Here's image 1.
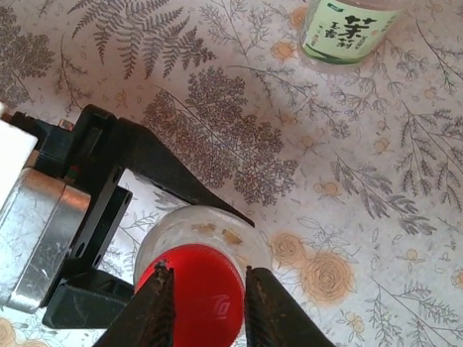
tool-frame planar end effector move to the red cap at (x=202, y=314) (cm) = left: 0.2 and down: 0.9
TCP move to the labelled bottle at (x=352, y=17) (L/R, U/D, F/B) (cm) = right: 9.9, up: 4.0 and forward: 20.8
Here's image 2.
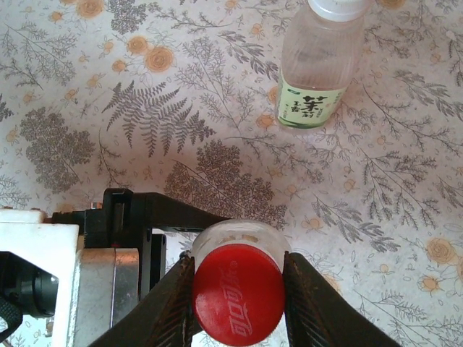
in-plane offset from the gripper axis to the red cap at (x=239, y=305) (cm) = right: 0.0 and down: 0.1
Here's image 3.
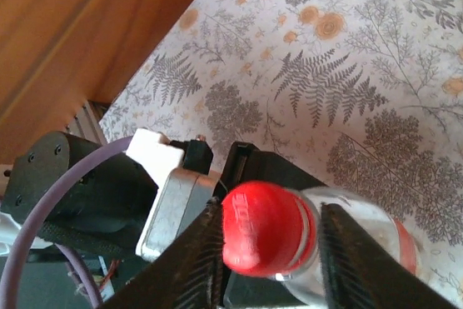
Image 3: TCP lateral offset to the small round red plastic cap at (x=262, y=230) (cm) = left: 0.3
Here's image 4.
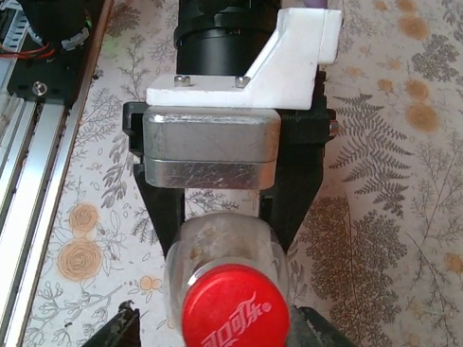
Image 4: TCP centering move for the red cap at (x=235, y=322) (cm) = right: 0.5 and up: 0.1
